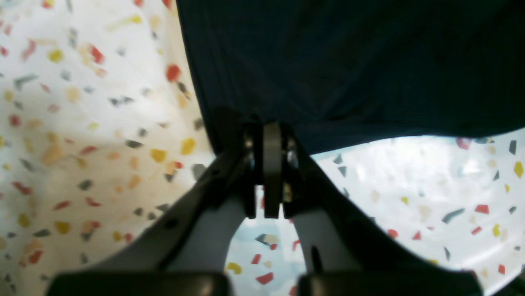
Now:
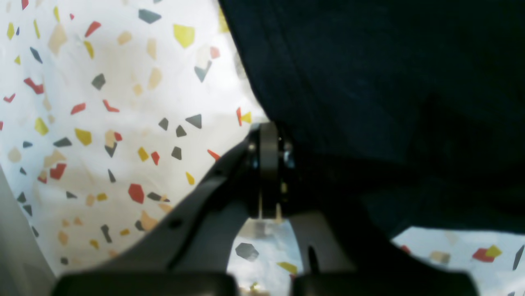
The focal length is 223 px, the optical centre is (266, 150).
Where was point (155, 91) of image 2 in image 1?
[134, 191]
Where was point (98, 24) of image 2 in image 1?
[94, 150]
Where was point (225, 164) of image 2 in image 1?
on the gripper
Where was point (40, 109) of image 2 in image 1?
[24, 208]
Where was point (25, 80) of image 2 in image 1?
[14, 186]
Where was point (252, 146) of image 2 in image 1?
on the gripper
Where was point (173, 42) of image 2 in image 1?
[150, 161]
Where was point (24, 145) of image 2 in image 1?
out of view
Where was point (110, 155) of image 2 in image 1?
[89, 240]
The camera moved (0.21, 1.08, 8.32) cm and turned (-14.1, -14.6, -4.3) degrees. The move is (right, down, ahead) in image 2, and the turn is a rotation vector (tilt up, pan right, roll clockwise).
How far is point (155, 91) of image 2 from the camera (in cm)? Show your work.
Match in image 1: (134, 191)
Lens distortion: small
Corrected for the turn = (134, 191) rotated by (14.1, 14.6, 4.3) degrees = (203, 127)
Disparity in x = 203 - 155 = 48 px
Pixels from centre = 203 - 266 = -63 px
Depth = (focal length * move right - pixels from centre * move ahead) / disparity = (223 * 0.21 - (-63) * 8.32) / 48 = (46.83 - (-524.16)) / 48 = 570.99 / 48 = 11.9 cm
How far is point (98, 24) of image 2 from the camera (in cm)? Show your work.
Match in image 1: (94, 150)
Lens distortion: small
Corrected for the turn = (94, 150) rotated by (14.1, 14.6, 4.3) degrees = (170, 88)
Disparity in x = 170 - 98 = 72 px
Pixels from centre = 170 - 266 = -96 px
Depth = (focal length * move right - pixels from centre * move ahead) / disparity = (223 * 0.21 - (-96) * 8.32) / 72 = (46.83 - (-798.72)) / 72 = 845.55 / 72 = 11.7 cm
